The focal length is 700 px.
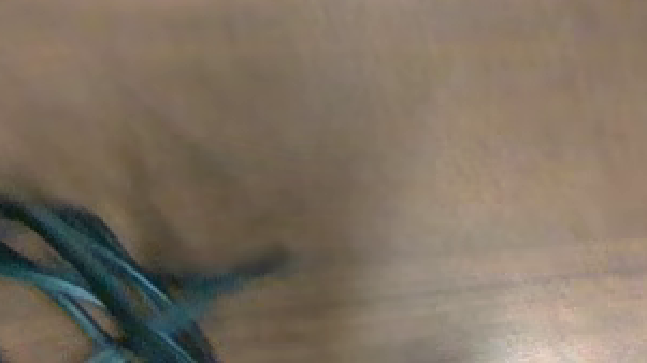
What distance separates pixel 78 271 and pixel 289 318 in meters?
0.090

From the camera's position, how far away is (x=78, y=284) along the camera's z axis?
0.267 meters

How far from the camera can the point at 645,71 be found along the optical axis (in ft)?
1.401

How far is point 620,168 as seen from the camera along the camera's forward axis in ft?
1.309

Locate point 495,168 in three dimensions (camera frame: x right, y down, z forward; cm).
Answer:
(8.8, -0.6, 36.4)

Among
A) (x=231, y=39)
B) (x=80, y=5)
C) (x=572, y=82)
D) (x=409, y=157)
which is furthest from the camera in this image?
(x=572, y=82)

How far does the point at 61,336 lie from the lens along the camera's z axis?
0.261m

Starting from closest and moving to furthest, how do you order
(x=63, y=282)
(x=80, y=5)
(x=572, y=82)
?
(x=63, y=282) → (x=80, y=5) → (x=572, y=82)

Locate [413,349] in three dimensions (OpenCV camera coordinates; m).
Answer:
(0.042, 0.078, 0.319)

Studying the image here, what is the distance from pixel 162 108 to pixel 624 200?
10.15 inches

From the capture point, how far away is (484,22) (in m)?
0.386

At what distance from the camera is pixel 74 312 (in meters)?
0.264

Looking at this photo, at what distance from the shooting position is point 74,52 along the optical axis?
11.50 inches

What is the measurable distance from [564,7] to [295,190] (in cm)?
20.6

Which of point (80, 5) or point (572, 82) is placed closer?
point (80, 5)

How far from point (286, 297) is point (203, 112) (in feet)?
0.290

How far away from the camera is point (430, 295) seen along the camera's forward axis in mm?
330

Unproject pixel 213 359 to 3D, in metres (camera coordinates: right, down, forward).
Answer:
(-0.045, 0.074, 0.281)

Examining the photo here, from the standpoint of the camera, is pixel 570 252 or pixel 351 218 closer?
pixel 351 218

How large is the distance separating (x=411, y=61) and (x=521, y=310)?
13.7 centimetres

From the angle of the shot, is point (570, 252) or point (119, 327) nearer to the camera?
point (119, 327)

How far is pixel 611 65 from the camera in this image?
416 millimetres

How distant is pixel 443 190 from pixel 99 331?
0.578 feet
